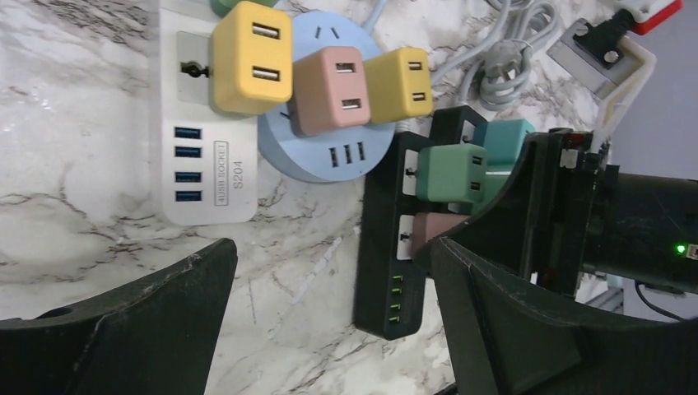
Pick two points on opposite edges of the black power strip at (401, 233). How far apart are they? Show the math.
True size ≈ 15.7 cm
Endpoints: (391, 339), (411, 132)
Size in the image = √((411 - 391)² + (339 - 132)²) = 208 px
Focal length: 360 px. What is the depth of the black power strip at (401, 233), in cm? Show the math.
Distance = focal length · true size / size in the image = 360 · 15.7 / 208 = 27.2 cm
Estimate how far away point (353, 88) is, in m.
0.183
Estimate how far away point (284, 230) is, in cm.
24.4
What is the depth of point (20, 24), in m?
0.158
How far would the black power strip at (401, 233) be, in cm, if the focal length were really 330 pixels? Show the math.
Distance = focal length · true size / size in the image = 330 · 15.7 / 208 = 24.9 cm
